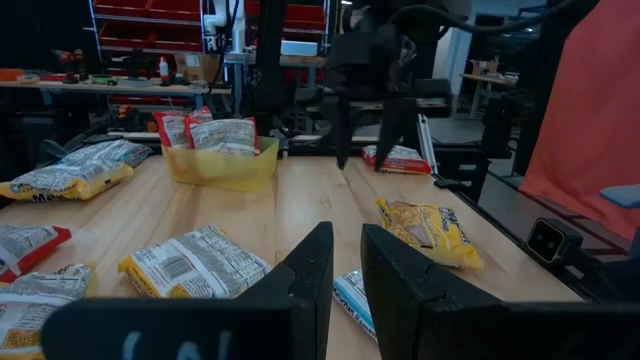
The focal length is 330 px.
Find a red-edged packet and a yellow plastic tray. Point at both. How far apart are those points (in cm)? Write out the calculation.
Red-edged packet: pixel (30, 243), depth ≈ 34.5 cm
Yellow plastic tray: pixel (230, 171), depth ≈ 55.3 cm
Gap across the image ≈ 17.9 cm
Depth gap = 55.3 - 34.5 = 20.8 cm
Total distance = √(gap across the image² + depth gap²) = √(17.9² + 20.8²) = 27.4 cm
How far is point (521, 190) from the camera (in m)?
3.252
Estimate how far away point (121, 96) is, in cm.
273.6
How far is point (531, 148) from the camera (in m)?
3.139
